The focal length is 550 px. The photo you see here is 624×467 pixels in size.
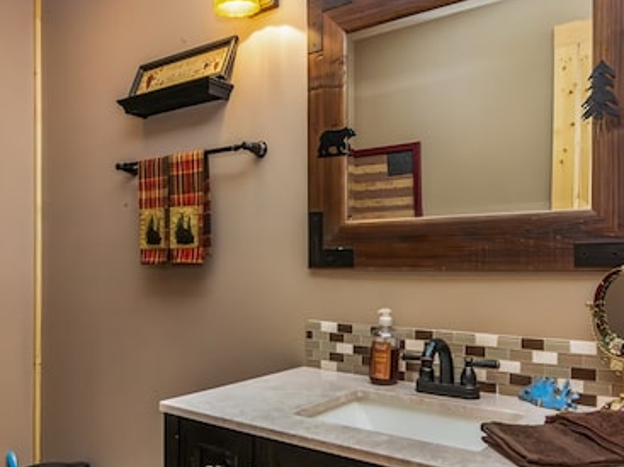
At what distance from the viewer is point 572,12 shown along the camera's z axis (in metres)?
1.26

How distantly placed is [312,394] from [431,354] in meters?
0.31

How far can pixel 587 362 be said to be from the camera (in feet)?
3.82

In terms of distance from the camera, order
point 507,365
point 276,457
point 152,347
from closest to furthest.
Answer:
point 276,457
point 507,365
point 152,347

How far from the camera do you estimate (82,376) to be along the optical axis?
7.88 ft

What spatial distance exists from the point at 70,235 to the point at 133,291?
50 cm

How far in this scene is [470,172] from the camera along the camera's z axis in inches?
55.6

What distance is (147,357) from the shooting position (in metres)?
2.15

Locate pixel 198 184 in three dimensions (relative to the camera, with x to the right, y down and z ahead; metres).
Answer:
(-0.38, -0.16, 1.92)

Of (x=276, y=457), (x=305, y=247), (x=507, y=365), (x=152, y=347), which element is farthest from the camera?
(x=152, y=347)

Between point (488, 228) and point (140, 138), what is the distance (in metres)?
1.47

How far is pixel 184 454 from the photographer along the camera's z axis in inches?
49.3

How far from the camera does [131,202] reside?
88.4 inches

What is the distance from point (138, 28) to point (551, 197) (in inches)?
68.5

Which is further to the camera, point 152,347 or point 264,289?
point 152,347

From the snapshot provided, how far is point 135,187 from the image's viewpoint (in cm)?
224

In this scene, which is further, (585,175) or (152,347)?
(152,347)

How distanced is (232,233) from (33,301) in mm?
1261

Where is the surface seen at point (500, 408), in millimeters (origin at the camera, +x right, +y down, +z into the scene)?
(417, 386, 1172)

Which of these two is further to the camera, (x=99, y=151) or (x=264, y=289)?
(x=99, y=151)

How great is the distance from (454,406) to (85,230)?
1797mm

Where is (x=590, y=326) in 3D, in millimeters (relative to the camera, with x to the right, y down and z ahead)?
(619, 208, 1175)

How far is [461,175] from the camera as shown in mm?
1425
